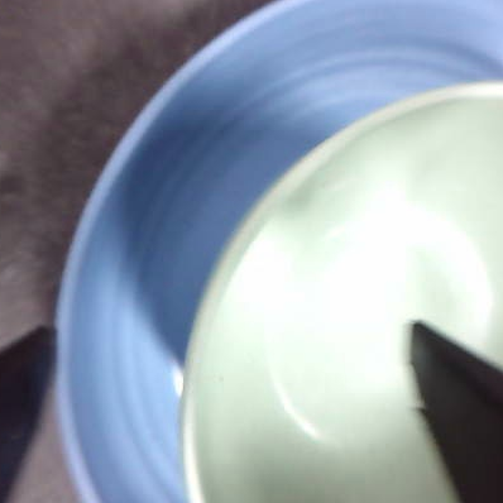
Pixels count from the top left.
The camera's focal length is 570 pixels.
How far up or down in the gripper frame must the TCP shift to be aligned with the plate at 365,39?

Up 5.7 centimeters.

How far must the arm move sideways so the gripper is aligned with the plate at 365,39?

Right 3.6 centimeters.

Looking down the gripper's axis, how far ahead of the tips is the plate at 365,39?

~6.3 centimeters.

